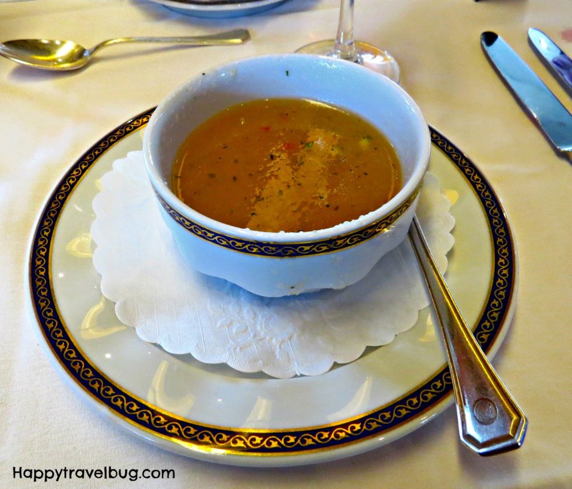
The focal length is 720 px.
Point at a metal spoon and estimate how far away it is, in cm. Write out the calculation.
Location: (471, 370)
Edge pixels: (414, 217), (503, 450)
Span in the image = sqrt((503 - 414)^2 + (450 - 217)^2) = 249 px
Actual span: about 9.3 cm
Depth = focal length * actual span / span in the image = 720 * 9.3 / 249 = 26.9 cm
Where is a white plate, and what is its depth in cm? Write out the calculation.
Location: (246, 398)
Edge pixels: (40, 336), (500, 340)
Span in the image = sqrt((500 - 40)^2 + (340 - 336)^2) = 460 px
Actual span: about 17.9 cm
Depth = focal length * actual span / span in the image = 720 * 17.9 / 460 = 28.0 cm
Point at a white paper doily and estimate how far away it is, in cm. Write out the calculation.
Location: (239, 311)
Edge pixels: (94, 262), (417, 313)
Span in the image = sqrt((417 - 94)^2 + (313 - 262)^2) = 327 px
Actual span: about 13.9 cm
Depth = focal length * actual span / span in the image = 720 * 13.9 / 327 = 30.6 cm
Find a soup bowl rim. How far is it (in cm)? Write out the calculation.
Location: (282, 236)
Edge pixels: (145, 165), (427, 167)
Span in the image = sqrt((427 - 145)^2 + (167 - 165)^2) = 282 px
Actual span: about 10.8 cm
Depth = focal length * actual span / span in the image = 720 * 10.8 / 282 = 27.6 cm
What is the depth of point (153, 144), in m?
0.300
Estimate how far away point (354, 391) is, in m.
0.273
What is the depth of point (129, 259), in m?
0.320
